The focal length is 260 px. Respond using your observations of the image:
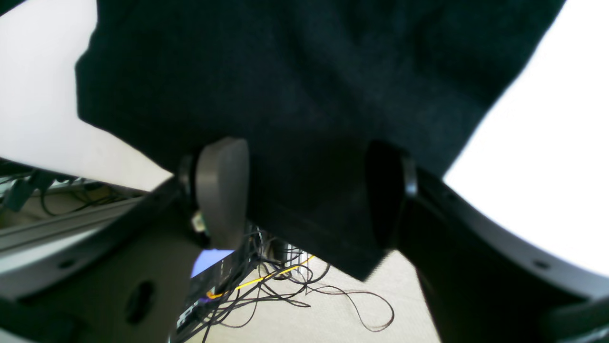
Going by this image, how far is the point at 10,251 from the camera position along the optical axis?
179mm

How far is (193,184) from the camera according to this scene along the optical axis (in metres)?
0.08

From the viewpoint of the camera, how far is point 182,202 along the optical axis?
0.08 meters

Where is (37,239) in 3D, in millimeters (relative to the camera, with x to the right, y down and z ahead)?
(-207, 52, 198)

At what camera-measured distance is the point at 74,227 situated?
224 millimetres

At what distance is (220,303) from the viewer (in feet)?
2.44

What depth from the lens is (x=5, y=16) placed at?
18.5cm

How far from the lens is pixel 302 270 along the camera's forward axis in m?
0.93

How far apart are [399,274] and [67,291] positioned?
91.6cm

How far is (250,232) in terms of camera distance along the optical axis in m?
0.90

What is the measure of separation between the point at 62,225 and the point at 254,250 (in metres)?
0.74

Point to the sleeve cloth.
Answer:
(309,95)

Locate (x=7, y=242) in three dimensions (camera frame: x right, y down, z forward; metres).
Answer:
(-0.220, 0.053, 0.188)
